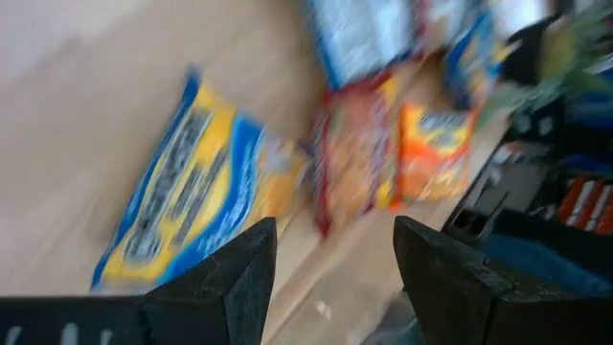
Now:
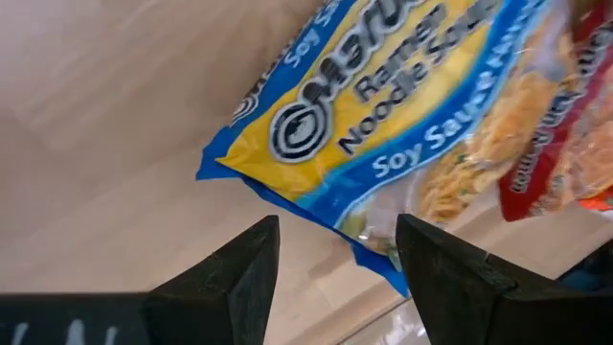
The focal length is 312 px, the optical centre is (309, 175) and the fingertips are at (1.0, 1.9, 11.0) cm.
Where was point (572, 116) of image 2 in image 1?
[324, 175]
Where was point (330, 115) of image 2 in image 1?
[158, 232]
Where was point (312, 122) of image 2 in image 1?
[148, 240]
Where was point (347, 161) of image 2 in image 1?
[180, 250]
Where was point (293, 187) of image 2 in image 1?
[149, 275]
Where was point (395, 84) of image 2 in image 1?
[187, 210]
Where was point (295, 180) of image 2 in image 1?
[152, 271]
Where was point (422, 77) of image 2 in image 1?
[202, 201]
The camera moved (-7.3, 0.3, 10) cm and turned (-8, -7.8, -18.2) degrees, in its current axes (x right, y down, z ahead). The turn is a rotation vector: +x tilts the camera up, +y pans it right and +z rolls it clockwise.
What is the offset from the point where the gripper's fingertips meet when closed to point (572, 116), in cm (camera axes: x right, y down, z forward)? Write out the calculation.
Same point in image 1: (324, 175)
Lens distortion: small
With the camera's turn undone = (324, 175) rotated by (8, 7.8, 18.2) degrees = (373, 143)
Shift in x = 373 - 572 = -199 px
Pixels from centre = 373 - 309 = 64 px
Depth = (focal length · move right - pixels from centre · move ahead) / shift = (312 · (-7.3) - 64 · 10) / (-199) = (-2277.6 - 640) / (-199) = -2917.6 / (-199) = 14.7 cm
Right of the camera ≈ 12.6 cm
Down from the camera ≈ -2.8 cm
Offset = (right, down, depth) - fingertips = (12.6, -2.8, 14.7) - (1.0, 1.9, 11.0) = (11.6, -4.7, 3.7) cm
If I closed now, would that point be between the fingertips? no
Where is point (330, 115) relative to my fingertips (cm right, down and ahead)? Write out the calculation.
Same point in image 1: (158, 232)
Lens distortion: small
With the camera's turn undone = (158, 232) rotated by (8, 7.8, 18.2) degrees = (205, 146)
Shift in x = 205 - 330 = -125 px
Pixels from centre = 205 - 309 = -104 px
Depth = (focal length · move right - pixels from centre · move ahead) / shift = (312 · (-7.3) - (-104) · 10) / (-125) = (-2277.6 - (-1040)) / (-125) = -1237.6 / (-125) = 9.9 cm
Right of the camera = (x - centre x) · depth / focal length = (330 - 309) · 9.9 / 312 = 0.7 cm
Down from the camera = (y - centre y) · depth / focal length = (115 - 175) · 9.9 / 312 = -1.9 cm
Offset = (right, down, depth) - fingertips = (0.7, -1.9, 9.9) - (1.0, 1.9, 11.0) = (-0.3, -3.8, -1.1) cm
If I closed now, would that point be between the fingertips? no
